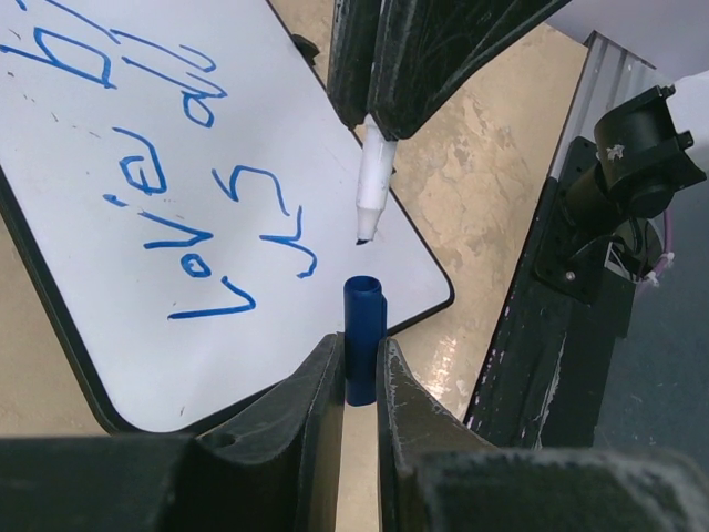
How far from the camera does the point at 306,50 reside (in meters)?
0.47

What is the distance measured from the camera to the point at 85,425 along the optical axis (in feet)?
1.11

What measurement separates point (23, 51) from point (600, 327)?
0.48 m

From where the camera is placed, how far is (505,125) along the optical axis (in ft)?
1.74

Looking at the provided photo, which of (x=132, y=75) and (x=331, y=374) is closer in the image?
(x=331, y=374)

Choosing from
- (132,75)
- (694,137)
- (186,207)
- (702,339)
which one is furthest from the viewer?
(702,339)

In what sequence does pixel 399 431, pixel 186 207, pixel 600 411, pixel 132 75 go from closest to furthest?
pixel 399 431 < pixel 186 207 < pixel 132 75 < pixel 600 411

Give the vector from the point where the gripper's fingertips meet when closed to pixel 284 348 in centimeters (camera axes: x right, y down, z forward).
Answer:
(-3.8, 1.7, 10.1)

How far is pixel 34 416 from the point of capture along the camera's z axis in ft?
1.10

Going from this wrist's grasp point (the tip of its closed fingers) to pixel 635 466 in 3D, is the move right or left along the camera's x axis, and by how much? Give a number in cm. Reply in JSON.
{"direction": "right", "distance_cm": 1.8}

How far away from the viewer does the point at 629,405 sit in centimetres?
42.0

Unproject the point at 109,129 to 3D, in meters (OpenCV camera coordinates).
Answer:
(-0.126, -0.071, 0.254)

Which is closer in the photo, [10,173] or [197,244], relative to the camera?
[10,173]

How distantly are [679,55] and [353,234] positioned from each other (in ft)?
1.84

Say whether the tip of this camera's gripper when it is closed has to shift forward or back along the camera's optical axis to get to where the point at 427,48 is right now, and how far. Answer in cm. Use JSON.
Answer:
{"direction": "back", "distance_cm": 4.2}

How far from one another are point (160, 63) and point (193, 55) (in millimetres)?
36

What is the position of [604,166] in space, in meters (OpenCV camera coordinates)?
(0.217, -0.086, 0.398)

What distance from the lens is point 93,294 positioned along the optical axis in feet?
0.65

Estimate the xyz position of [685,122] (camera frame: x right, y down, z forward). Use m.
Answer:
(0.252, -0.109, 0.343)

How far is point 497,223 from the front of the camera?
47.7 centimetres

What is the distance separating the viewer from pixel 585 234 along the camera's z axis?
18.28 inches

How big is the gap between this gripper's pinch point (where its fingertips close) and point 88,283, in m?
0.12

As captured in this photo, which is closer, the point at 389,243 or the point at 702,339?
the point at 389,243

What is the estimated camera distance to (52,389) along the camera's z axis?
13.48 inches

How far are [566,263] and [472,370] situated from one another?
0.15m

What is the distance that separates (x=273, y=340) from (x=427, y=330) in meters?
0.20

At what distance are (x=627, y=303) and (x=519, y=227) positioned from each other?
0.13 metres
